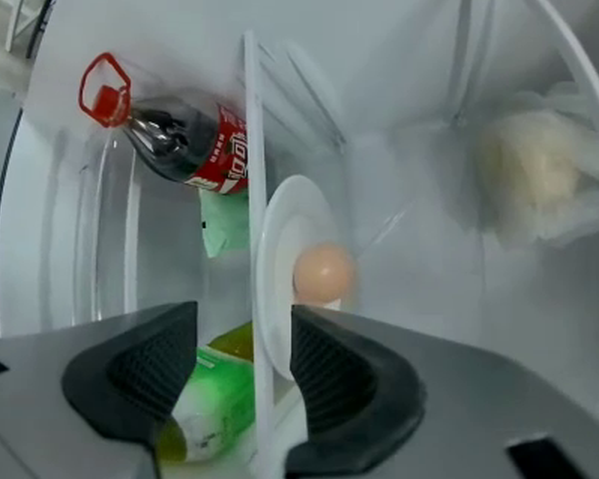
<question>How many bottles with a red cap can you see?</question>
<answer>I can see one bottle with a red cap.</answer>
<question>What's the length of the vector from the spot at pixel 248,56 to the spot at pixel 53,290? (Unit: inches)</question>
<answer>approximately 15.2 in</answer>
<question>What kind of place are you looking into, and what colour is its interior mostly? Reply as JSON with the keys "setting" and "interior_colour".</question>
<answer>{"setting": "inside of a refrigerator", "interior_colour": "white"}</answer>
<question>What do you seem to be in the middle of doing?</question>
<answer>I seem to be reaching into a fridge with an open gripper, perhaps to pick up or put down something there.</answer>
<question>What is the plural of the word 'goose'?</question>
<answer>Geese</answer>
